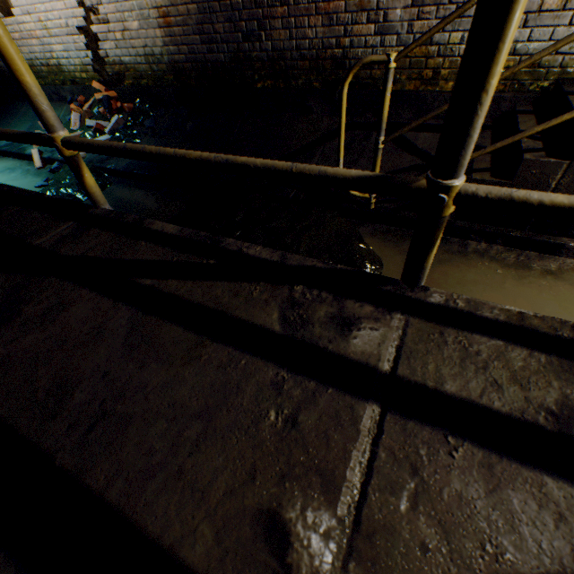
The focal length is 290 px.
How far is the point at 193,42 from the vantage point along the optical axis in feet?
12.1

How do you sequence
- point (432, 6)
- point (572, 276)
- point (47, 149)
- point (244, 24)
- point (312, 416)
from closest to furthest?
point (312, 416)
point (572, 276)
point (432, 6)
point (244, 24)
point (47, 149)

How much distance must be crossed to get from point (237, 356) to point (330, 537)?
359 mm

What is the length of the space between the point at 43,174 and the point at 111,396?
5.13m

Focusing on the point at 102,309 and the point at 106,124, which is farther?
the point at 106,124

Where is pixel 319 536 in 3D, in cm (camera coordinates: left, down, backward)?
(-5, 37, -43)

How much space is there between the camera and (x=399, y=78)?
3025 millimetres

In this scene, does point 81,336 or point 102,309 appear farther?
point 102,309

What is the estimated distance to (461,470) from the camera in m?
0.47

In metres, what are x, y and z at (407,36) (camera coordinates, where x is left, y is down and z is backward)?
(-1.17, -2.43, -2.78)

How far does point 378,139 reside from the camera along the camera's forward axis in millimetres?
2170

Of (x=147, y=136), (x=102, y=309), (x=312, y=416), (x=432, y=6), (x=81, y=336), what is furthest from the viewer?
(x=147, y=136)

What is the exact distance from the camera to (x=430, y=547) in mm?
409

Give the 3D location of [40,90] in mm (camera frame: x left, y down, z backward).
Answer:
(792, -634, -924)

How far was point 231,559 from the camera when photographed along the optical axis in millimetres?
417

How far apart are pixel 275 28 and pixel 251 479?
4.20 meters

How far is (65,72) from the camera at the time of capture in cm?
496

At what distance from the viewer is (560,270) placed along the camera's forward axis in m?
2.06

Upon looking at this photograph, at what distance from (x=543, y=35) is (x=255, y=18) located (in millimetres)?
2792

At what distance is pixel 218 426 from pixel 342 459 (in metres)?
0.23

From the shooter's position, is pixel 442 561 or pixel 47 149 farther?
pixel 47 149

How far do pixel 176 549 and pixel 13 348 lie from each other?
643 mm

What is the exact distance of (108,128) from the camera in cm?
435
